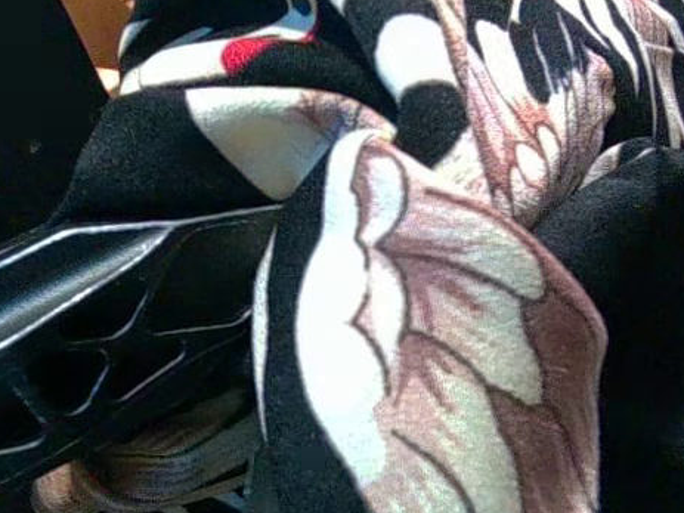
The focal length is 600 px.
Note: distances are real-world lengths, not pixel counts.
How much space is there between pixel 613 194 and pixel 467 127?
2.6 centimetres

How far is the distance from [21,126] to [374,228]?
370mm

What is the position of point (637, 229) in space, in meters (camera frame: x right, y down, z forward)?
(0.041, -0.004, 0.083)

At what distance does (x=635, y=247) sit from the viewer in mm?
83

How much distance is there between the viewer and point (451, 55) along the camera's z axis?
68mm

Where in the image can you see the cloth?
(445, 346)

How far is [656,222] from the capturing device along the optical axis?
8.7cm

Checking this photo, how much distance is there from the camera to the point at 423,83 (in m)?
0.065

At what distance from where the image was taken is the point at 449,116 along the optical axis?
68 mm

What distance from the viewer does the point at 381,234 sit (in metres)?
0.058

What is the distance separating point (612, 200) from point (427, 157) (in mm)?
29

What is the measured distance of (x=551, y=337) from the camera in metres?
0.061

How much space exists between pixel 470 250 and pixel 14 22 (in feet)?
1.248

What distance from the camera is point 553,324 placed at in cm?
6.1

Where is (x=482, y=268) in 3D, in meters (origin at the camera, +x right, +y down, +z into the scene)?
(0.014, 0.001, 0.059)
